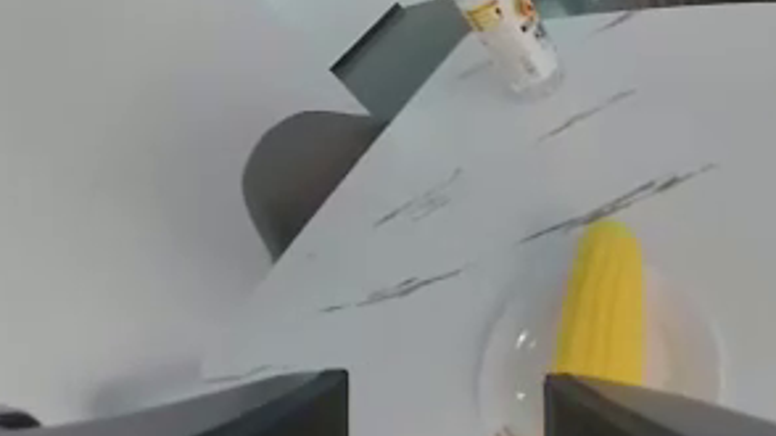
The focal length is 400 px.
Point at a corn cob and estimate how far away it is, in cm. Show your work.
Pixel: (603, 299)
Edge pixels: (565, 294), (644, 305)
Apparent span = √((644 - 565)² + (305 - 294)²) = 80 px
Actual span ≈ 4.5 cm
Depth = focal length · actual span / apparent span = 400 · 4.5 / 80 = 22.5 cm
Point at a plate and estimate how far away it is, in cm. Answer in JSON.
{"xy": [516, 363], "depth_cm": 25.8}
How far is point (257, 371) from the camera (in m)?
0.426
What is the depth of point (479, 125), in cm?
47.4
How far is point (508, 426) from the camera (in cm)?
23.3
